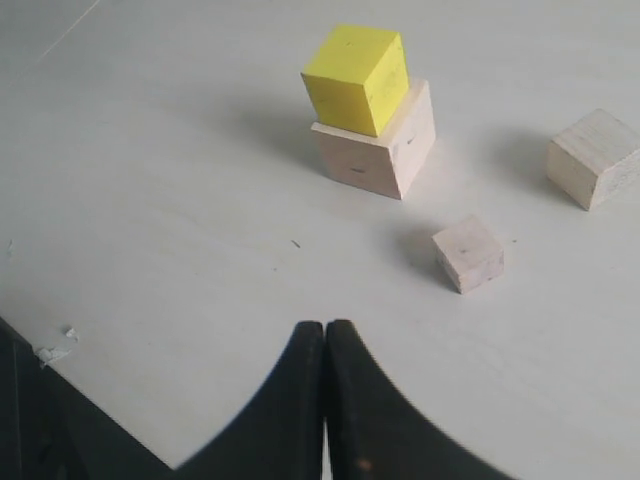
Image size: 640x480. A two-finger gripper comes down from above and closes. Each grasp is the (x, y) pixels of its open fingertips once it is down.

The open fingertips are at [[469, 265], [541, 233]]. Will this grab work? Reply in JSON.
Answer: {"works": false, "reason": "finger_hits_object"}

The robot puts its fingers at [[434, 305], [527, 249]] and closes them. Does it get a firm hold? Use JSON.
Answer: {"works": true}

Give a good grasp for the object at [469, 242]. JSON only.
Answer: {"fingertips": [[435, 279], [502, 242]]}

